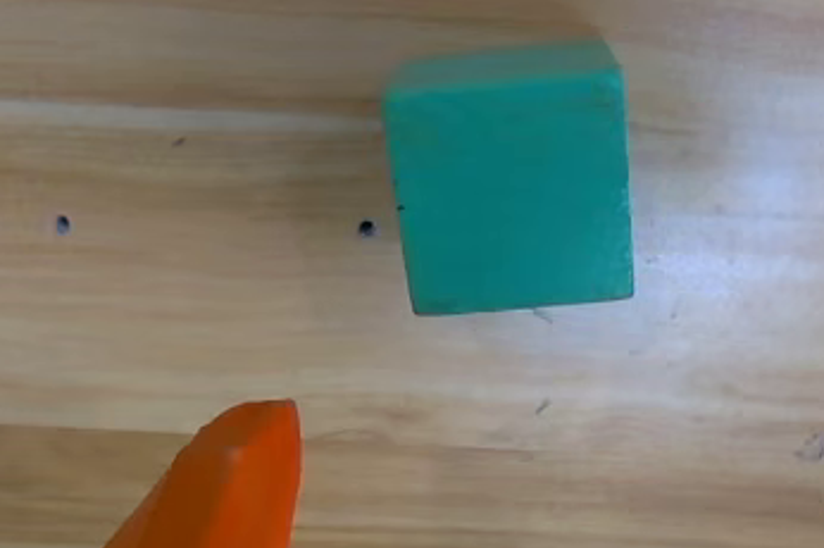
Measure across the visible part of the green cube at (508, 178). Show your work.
Physical size ≈ 4.0 cm
Opposite edges: (393, 190), (628, 167)
Size in pixels = √((628 - 393)² + (190 - 167)²) = 236 px
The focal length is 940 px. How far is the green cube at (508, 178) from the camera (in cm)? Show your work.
Distance from the camera = focal length × physical size / size in pixels = 940 × 4.0 / 236 = 15.9 cm
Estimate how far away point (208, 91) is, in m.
0.193
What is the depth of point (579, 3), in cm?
18.4
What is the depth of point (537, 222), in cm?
16.1
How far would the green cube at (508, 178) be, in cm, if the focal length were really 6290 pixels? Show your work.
Distance from the camera = focal length × physical size / size in pixels = 6290 × 4.0 / 236 = 106.6 cm
